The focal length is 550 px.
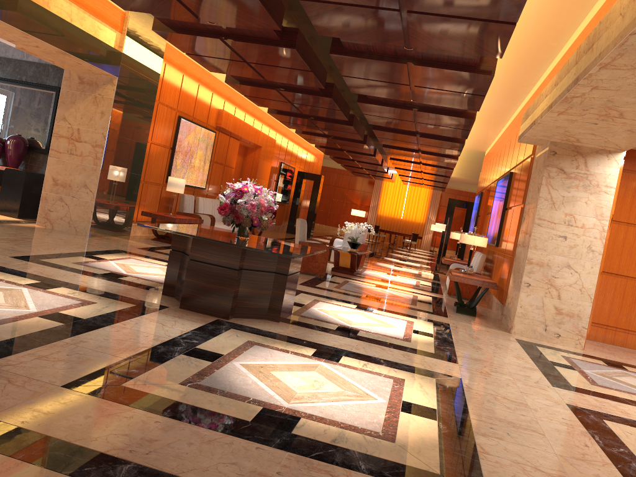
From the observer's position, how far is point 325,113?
12.1 meters

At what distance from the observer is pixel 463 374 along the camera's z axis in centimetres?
495

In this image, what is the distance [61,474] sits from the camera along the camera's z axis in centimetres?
217

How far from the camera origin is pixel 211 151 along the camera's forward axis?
13578 mm

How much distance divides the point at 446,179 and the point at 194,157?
1201 cm

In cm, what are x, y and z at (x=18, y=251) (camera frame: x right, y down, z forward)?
(-369, 43, 677)

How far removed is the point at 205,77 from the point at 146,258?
19.3 feet

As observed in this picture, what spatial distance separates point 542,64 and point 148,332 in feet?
24.6

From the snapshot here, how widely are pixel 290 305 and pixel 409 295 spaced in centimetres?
431

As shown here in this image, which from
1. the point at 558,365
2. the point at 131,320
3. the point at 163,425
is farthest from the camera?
the point at 558,365

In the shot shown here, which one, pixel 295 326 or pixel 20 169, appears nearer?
pixel 295 326

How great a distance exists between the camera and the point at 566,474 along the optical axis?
10.3 ft

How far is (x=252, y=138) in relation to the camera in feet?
52.4

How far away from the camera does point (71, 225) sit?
939 cm

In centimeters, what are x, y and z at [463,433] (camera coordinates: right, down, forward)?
(91, 137, 346)

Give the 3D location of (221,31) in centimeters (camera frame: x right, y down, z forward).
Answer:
(-135, -258, 769)

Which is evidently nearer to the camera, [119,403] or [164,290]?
[119,403]

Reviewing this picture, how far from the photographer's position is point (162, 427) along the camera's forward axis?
2749 mm

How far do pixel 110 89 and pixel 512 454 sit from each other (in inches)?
331

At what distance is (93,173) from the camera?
932 centimetres

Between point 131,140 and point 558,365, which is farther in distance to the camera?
point 131,140

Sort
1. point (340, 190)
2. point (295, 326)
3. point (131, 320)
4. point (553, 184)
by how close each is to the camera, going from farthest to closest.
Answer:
point (340, 190)
point (553, 184)
point (295, 326)
point (131, 320)

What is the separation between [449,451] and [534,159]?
6.45 meters
